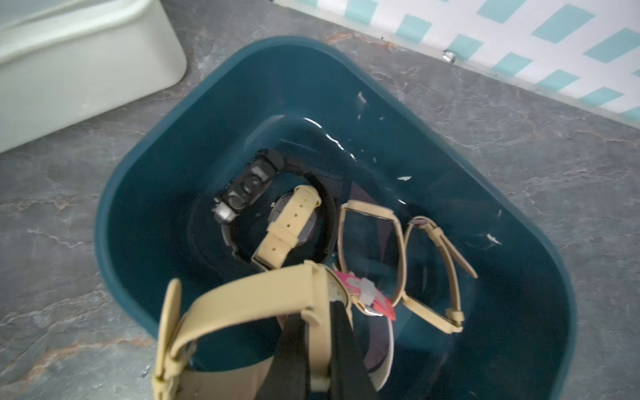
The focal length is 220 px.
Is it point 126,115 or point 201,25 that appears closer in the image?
point 126,115

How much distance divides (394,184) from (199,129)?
0.147 meters

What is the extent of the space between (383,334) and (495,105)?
9.18 inches

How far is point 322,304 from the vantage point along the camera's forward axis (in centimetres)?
6.8

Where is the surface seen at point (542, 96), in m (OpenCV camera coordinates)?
(0.245, -0.098, 0.240)

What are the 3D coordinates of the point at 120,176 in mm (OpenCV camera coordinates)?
(-92, -8, 106)

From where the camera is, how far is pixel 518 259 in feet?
0.486

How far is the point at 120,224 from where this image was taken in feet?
0.353

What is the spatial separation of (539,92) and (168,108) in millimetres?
372

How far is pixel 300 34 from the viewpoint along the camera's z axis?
209 mm

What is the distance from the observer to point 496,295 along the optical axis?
16.5cm

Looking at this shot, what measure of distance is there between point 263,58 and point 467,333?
23.0cm

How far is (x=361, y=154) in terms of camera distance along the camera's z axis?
0.186 metres

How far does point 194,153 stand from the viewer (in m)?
0.142

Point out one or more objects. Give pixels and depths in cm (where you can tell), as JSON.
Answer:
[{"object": "beige-strap watch", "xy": [242, 301]}, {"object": "storage box", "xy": [156, 180], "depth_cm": 12.5}, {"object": "unreadable pink tag", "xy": [382, 306], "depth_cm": 14.0}]

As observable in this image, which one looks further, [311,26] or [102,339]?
[311,26]

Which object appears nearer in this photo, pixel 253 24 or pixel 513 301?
pixel 513 301

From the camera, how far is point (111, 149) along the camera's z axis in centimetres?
16.7
